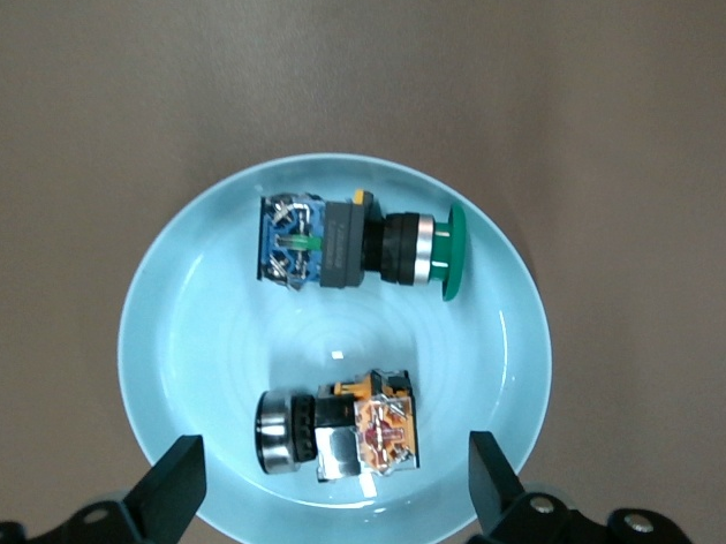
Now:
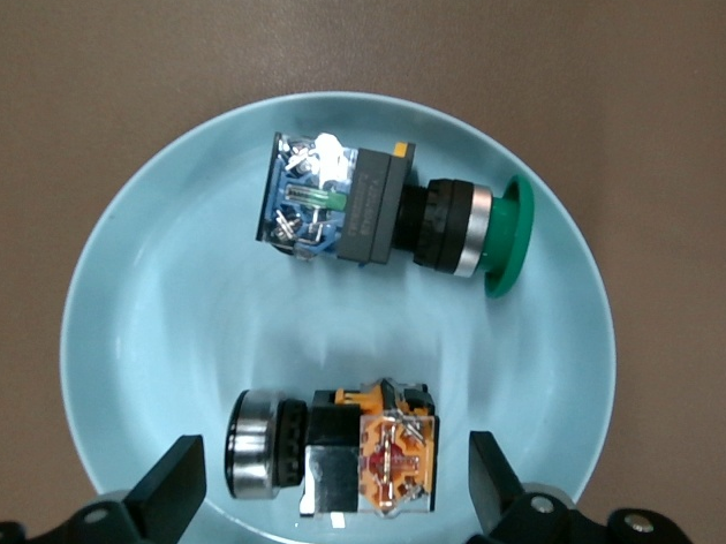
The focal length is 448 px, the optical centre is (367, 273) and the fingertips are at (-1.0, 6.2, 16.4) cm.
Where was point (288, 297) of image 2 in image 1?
[289, 315]
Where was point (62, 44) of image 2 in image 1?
[83, 133]
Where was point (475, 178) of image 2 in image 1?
[424, 206]
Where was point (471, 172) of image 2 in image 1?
[421, 201]
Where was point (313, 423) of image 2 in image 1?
[319, 411]
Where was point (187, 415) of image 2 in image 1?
[222, 415]
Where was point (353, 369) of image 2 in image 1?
[348, 364]
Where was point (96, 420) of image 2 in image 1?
[153, 426]
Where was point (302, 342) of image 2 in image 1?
[305, 349]
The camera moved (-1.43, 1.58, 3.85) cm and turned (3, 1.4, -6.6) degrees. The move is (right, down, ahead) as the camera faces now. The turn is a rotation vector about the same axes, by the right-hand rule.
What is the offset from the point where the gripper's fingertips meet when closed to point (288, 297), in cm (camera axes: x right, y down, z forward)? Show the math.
Same point in image 1: (289, 315)
Lens distortion: small
With the camera's turn undone = (289, 315) rotated by (-3, -1.4, 6.6) degrees = (271, 329)
Parallax in y = 329 − 297 = 32 px
Pixels from centre = 329 − 273 = 56 px
Depth = (focal length × move down − pixels from centre × move ahead) ÷ parallax = (448 × 1.58 − 56 × 3.85) ÷ 32 = (707.84 − 215.6) ÷ 32 = 492.24 ÷ 32 = 15.4 cm
Right of the camera = (x − centre x) × depth ÷ focal length = (288 − 367) × 15.4 ÷ 448 = -2.7 cm
Down from the camera = (y − centre y) × depth ÷ focal length = (297 − 273) × 15.4 ÷ 448 = 0.8 cm
Offset = (right, down, depth) − fingertips = (-2.7, 0.8, 15.4) − (-1.0, 6.2, 16.4) = (-1.7, -5.4, -1.0) cm
Between the fingers? no
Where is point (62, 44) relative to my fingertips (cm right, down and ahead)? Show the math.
Same point in image 1: (83, 133)
Lens distortion: small
With the camera's turn undone = (83, 133) rotated by (-3, -1.4, 6.6) degrees = (89, 124)
Parallax in y = 124 − 44 = 80 px
Pixels from centre = 124 − 273 = -149 px
Depth = (focal length × move down − pixels from centre × move ahead) ÷ parallax = (448 × 1.58 − (-149) × 3.85) ÷ 80 = (707.84 − (-573.65)) ÷ 80 = 1281.49 ÷ 80 = 16.0 cm
Right of the camera ≈ -11.0 cm
Down from the camera ≈ -8.3 cm
Offset = (right, down, depth) − fingertips = (-11.0, -8.3, 16.0) − (-1.0, 6.2, 16.4) = (-10.0, -14.5, -0.4) cm
Between the fingers? no
